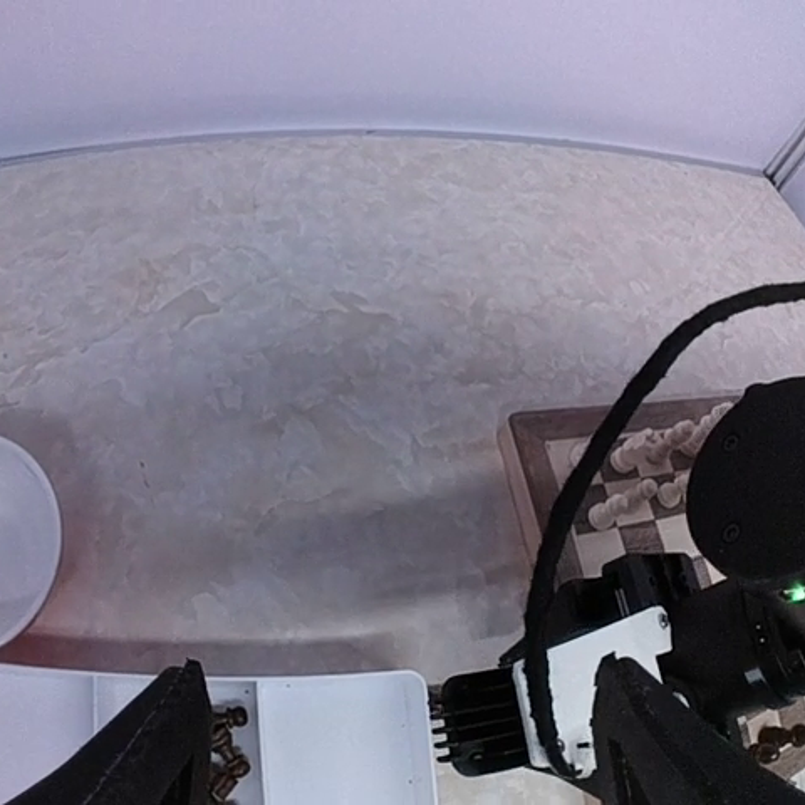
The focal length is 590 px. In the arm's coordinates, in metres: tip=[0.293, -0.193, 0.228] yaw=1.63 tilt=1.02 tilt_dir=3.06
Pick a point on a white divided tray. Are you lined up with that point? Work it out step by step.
White divided tray: at (326, 738)
Where the gripper would land if lowered vertically: (305, 715)
Gap right in the picture: about 0.011 m
Gap up in the picture: about -0.012 m
Picture right, in the arm's axes = (cos(yaw), sin(yaw)) = (cos(1.63), sin(1.63)) = (-0.059, 0.998)
Picture up, in the arm's axes = (-sin(yaw), cos(yaw)) = (-0.998, -0.059)
Move = gap right * picture right + gap up * picture up = 0.011 * (-0.059, 0.998) + (-0.012) * (-0.998, -0.059) = (0.011, 0.012) m
New position = tip + move = (0.293, -0.193) + (0.011, 0.012) = (0.304, -0.181) m
Distance to move = sqrt(0.011^2 + 0.012^2) = 0.016 m
Lined up (within 0.02 m)? 0.016 < 0.02, so yes
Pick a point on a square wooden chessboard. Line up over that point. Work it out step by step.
Square wooden chessboard: at (537, 440)
Where the gripper would land if lowered vertically: (305, 715)
Gap right in the picture: about 0.135 m
Gap up in the picture: about 0.162 m
Picture right, in the arm's axes = (cos(yaw), sin(yaw)) = (cos(1.63), sin(1.63)) = (-0.059, 0.998)
Picture up, in the arm's axes = (-sin(yaw), cos(yaw)) = (-0.998, -0.059)
Move = gap right * picture right + gap up * picture up = 0.135 * (-0.059, 0.998) + 0.162 * (-0.998, -0.059) = (-0.170, 0.125) m
New position = tip + move = (0.293, -0.193) + (-0.170, 0.125) = (0.123, -0.068) m
Distance to move = sqrt((-0.170)^2 + 0.125^2) = 0.211 m
Lined up already (within 0.02 m)? 0.211 >= 0.02, so no
